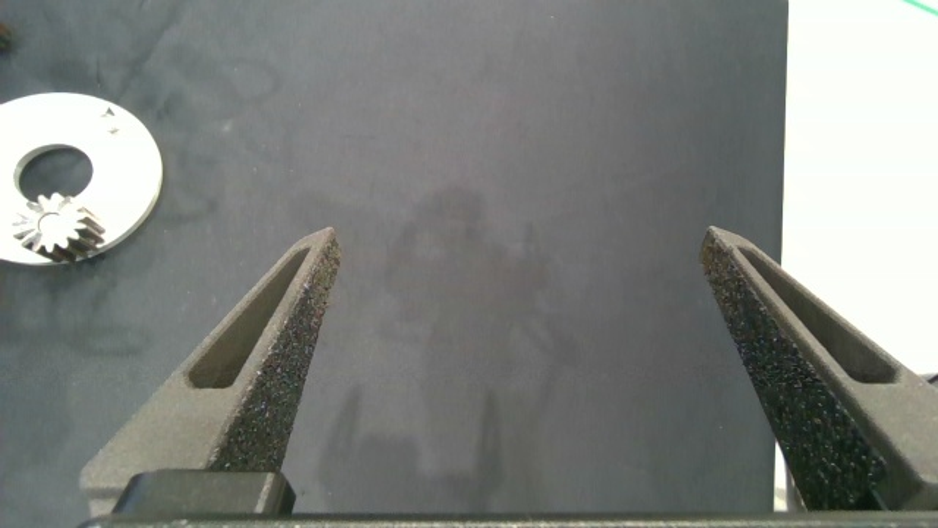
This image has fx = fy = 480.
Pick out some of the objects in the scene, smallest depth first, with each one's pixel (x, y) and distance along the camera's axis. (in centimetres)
1. small metal gear: [59, 229]; 32.4 cm
2. silver metal ring: [123, 188]; 35.6 cm

